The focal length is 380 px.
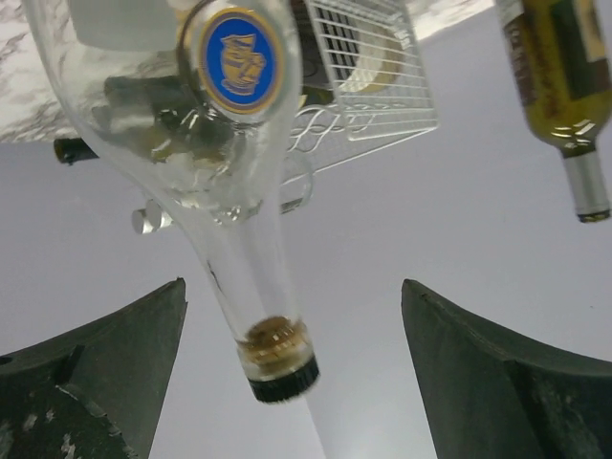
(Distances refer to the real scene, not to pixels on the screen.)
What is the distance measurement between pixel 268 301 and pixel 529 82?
0.354 metres

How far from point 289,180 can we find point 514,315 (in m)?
0.463

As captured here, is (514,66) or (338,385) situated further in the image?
(338,385)

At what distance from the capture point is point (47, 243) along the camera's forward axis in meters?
0.539

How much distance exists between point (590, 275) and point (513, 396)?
26.21 inches

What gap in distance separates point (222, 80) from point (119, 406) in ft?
0.297

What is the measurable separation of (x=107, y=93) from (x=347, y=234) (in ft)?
2.251

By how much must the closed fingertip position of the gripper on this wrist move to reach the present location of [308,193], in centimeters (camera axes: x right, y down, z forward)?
(0.5, -7.6, 40.5)

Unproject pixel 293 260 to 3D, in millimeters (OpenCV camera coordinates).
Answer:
(-37, 65, 864)

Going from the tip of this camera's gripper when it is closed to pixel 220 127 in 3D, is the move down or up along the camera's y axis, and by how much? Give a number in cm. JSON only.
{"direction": "up", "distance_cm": 5.1}

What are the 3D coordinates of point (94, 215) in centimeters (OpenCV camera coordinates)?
(-34.8, -2.7, 60.3)

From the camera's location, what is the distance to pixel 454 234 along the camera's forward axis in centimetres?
67.5

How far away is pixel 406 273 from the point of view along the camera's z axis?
736 millimetres

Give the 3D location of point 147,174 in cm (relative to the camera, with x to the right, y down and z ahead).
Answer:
(-5.2, -1.9, 12.0)

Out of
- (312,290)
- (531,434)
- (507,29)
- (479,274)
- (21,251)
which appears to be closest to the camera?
(531,434)

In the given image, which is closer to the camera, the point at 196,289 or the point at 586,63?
the point at 586,63

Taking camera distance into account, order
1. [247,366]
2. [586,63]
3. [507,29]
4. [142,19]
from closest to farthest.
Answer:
[142,19]
[247,366]
[586,63]
[507,29]

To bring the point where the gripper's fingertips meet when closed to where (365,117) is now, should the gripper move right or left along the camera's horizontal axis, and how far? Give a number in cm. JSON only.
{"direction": "right", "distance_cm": 5.8}

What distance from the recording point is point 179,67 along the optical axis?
0.104 metres

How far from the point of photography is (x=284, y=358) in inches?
5.56

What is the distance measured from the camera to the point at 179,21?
0.101 m

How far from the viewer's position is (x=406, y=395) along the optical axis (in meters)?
0.799

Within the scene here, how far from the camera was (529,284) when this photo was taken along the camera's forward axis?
0.632m

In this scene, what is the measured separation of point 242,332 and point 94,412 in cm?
6.7

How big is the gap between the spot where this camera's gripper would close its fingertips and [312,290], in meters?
0.716

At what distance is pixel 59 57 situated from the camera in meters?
0.113

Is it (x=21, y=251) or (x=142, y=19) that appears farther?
(x=21, y=251)
